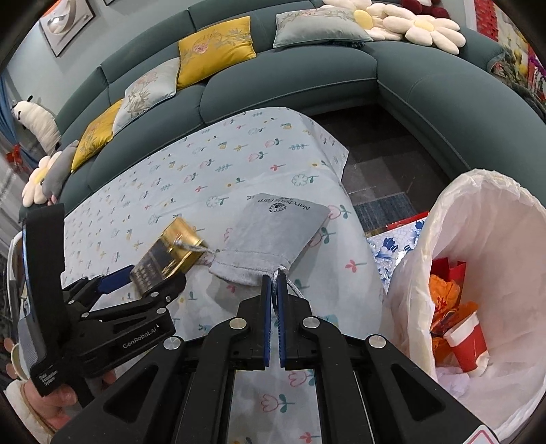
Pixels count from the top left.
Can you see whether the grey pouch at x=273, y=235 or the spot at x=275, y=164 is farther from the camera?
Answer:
My answer is the spot at x=275, y=164.
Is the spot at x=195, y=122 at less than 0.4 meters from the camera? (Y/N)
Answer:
N
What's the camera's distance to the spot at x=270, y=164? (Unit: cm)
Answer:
Roughly 23 centimeters.
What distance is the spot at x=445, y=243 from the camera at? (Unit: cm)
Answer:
Approximately 19 centimeters.
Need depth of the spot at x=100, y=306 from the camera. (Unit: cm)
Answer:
Roughly 20 centimeters from the viewpoint.
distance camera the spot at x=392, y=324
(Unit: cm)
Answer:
Looks like 12 centimeters.
